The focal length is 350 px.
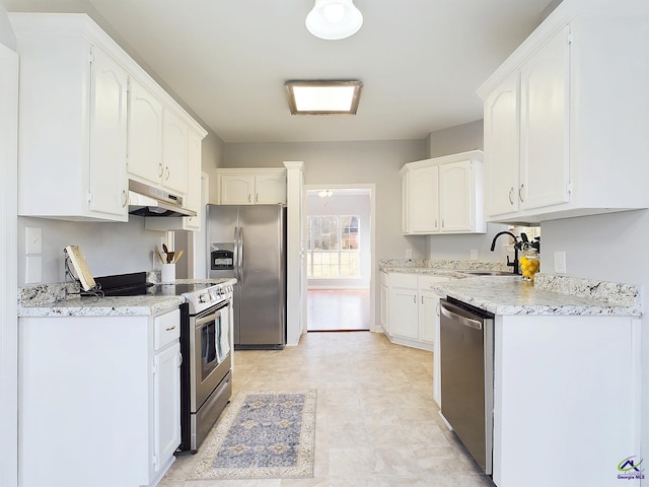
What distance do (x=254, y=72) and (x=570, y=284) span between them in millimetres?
2797

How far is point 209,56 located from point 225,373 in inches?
95.4

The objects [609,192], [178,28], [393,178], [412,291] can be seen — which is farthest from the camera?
[393,178]

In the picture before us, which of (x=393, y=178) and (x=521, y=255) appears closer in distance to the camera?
(x=521, y=255)

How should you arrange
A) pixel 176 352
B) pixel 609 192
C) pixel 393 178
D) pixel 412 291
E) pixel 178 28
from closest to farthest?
pixel 609 192, pixel 176 352, pixel 178 28, pixel 412 291, pixel 393 178

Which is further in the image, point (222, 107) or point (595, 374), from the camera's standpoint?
point (222, 107)

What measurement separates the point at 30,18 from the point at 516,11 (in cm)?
268

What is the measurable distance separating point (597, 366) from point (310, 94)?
2956 mm

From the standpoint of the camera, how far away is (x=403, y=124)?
14.2 feet

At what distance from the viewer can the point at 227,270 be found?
4.13 m

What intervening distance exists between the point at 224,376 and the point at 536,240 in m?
2.77

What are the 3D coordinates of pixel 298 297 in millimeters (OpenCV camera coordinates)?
(-315, 660, 4305)

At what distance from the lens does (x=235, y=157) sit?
4.98 metres

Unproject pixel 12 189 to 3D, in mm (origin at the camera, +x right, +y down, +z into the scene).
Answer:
(-1428, -248, 1619)

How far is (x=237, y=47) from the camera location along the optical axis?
265 centimetres

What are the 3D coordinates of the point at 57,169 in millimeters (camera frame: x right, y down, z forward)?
(-1254, -345, 1660)

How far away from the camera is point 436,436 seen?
86.0 inches

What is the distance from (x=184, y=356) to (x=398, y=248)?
347 cm

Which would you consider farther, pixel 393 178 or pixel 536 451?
pixel 393 178

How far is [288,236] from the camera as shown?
14.1ft

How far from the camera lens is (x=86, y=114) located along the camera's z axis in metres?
1.69

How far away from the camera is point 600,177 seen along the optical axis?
1.47 metres

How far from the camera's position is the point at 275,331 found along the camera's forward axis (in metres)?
4.11
